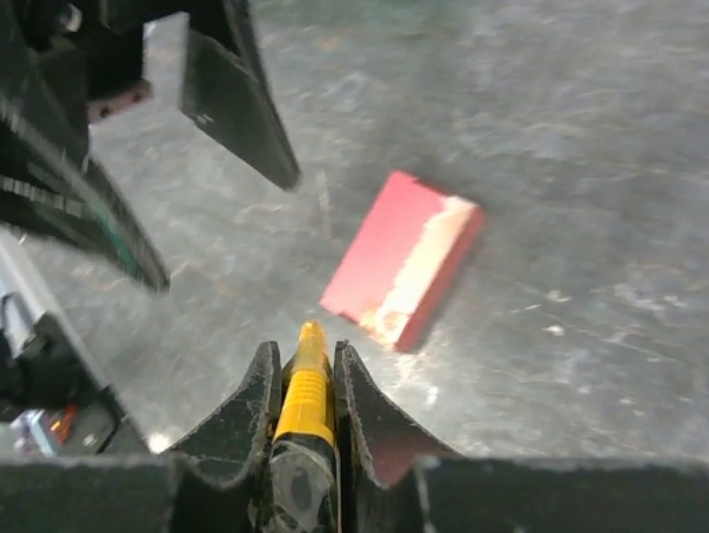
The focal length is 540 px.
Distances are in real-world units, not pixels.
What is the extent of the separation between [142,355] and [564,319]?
0.427 metres

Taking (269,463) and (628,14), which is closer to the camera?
(269,463)

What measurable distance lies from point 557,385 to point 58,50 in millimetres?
361

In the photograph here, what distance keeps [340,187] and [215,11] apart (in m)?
0.279

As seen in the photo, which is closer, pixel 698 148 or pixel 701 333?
pixel 701 333

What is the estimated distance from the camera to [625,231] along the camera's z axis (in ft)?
1.293

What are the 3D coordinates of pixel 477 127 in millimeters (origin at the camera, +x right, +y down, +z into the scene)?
(101, -114, 459)

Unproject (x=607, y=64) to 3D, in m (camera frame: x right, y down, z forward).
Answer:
(0.190, -0.152, 0.424)

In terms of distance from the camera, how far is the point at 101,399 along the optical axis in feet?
1.890

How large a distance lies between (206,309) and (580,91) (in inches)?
15.31

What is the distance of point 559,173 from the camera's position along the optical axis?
16.64 inches

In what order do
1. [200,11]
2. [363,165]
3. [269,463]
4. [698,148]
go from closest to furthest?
[269,463] → [200,11] → [698,148] → [363,165]

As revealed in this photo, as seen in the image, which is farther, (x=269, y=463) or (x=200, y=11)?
(x=200, y=11)

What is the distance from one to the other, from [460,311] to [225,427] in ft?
1.186

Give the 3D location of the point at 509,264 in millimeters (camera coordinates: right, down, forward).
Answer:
(119, -1, 424)

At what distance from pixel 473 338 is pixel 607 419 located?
10.6cm

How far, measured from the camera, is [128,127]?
0.663m

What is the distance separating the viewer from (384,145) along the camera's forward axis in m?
0.495

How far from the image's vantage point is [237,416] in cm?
9.2

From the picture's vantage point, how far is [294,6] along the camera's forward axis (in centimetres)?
57.9

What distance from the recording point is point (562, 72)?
43.8 cm

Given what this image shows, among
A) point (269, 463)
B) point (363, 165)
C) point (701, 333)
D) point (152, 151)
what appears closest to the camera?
point (269, 463)

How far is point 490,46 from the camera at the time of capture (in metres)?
0.470
